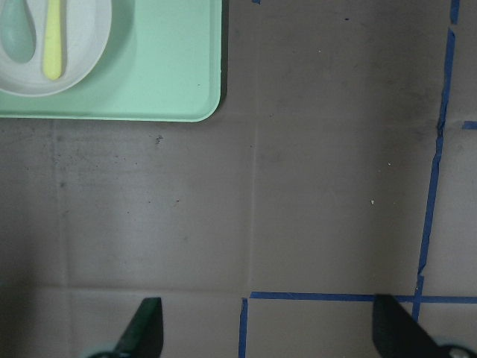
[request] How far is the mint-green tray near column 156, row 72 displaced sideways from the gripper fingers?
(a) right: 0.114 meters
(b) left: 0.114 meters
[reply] (b) left: 0.114 meters
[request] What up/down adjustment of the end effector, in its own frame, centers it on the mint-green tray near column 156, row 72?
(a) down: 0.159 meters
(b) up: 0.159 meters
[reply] (b) up: 0.159 meters
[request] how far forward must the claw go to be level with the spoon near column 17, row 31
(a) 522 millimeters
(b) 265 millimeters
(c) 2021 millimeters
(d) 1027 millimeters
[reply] (b) 265 millimeters
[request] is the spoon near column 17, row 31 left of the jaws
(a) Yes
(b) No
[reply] (a) Yes
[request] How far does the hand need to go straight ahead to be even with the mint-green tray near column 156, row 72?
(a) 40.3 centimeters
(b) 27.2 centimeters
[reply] (b) 27.2 centimeters
